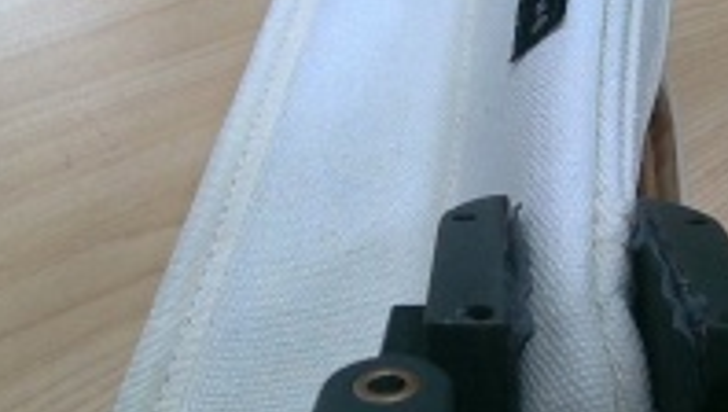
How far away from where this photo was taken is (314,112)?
0.705 feet

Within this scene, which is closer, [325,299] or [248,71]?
[325,299]

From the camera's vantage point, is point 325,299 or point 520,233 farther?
point 325,299

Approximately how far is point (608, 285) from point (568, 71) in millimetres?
48

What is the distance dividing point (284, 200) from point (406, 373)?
12.3 cm

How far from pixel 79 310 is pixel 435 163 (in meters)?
0.086

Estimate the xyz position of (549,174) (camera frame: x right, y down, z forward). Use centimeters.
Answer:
(2.9, -0.5, 12.1)

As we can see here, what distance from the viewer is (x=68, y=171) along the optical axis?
209mm

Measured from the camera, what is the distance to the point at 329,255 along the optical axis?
18.7 centimetres

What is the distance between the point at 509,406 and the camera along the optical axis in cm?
8.2

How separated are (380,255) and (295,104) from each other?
2.06 inches

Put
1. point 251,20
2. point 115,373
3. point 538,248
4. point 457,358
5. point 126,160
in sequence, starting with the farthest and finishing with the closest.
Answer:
1. point 251,20
2. point 126,160
3. point 115,373
4. point 538,248
5. point 457,358

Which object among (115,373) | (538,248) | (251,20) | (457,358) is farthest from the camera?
(251,20)

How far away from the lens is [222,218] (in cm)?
19.7

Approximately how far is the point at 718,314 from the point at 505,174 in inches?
2.55

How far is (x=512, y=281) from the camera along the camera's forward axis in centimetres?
9.5

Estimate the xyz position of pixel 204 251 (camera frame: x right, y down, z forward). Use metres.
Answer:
(-0.035, 0.011, 0.191)

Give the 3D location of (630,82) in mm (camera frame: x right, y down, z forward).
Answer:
(45, -21, 131)

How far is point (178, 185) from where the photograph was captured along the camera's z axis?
0.681 feet

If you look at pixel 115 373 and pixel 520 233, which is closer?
pixel 520 233

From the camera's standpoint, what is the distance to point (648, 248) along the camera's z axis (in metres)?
0.098

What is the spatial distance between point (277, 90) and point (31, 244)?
70mm

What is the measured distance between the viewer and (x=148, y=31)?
24.2 centimetres
